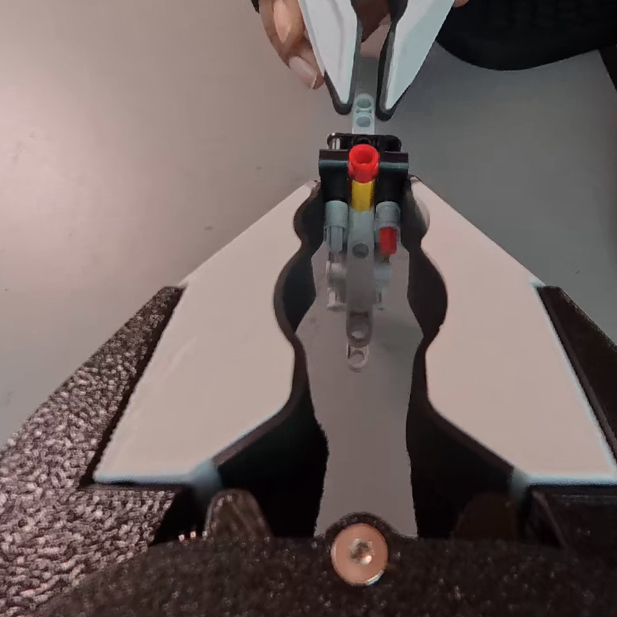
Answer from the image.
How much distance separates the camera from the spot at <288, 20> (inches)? 7.4 inches
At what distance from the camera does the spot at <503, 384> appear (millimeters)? 75 millimeters
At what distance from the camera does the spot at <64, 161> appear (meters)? 0.250 meters
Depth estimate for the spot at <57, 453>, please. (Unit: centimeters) 7.3 centimeters
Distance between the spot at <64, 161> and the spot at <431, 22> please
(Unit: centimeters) 19.0 centimeters
